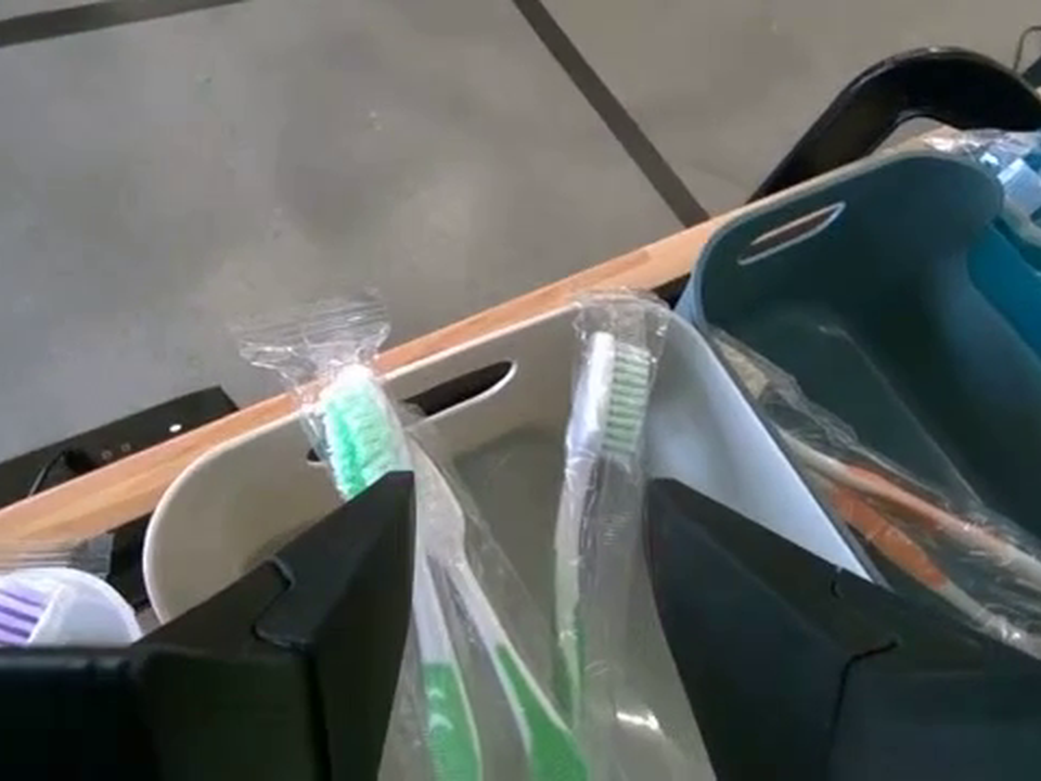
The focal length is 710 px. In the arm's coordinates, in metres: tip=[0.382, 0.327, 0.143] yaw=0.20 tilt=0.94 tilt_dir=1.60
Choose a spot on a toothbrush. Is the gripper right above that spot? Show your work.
Toothbrush: at (365, 437)
Spot straight below the gripper: (462, 611)
Error right in the picture ≈ -0.024 m
Error up in the picture ≈ 0.030 m
Picture right, in the arm's axes = (cos(yaw), sin(yaw)) = (cos(0.20), sin(0.20)) = (0.980, 0.199)
Picture up, in the arm's axes = (-sin(yaw), cos(yaw)) = (-0.199, 0.980)
Move = error right * picture right + error up * picture up = -0.024 * (0.980, 0.199) + 0.030 * (-0.199, 0.980) = (-0.029, 0.025) m
Target = tip + move = (0.382, 0.327) + (-0.029, 0.025) = (0.353, 0.352) m
Length of the move = sqrt((-0.029)^2 + 0.025^2) = 0.038 m
Lined up (within 0.02 m)? 0.038 >= 0.02, so no
